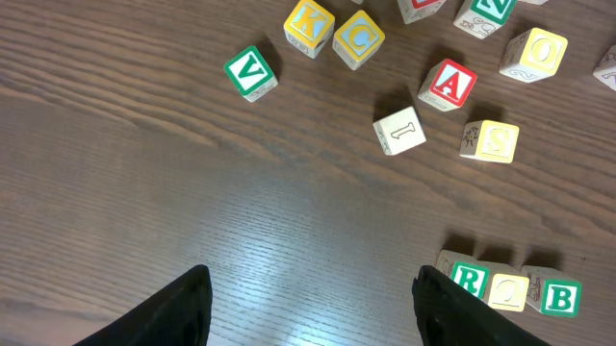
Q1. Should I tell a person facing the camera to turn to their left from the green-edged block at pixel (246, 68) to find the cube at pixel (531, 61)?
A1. yes

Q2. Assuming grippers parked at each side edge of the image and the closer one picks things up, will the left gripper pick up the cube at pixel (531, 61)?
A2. no

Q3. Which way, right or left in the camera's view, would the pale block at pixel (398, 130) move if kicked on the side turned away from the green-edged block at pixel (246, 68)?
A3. left

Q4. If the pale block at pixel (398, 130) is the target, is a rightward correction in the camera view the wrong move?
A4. no

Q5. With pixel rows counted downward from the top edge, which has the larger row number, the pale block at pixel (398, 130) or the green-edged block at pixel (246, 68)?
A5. the pale block

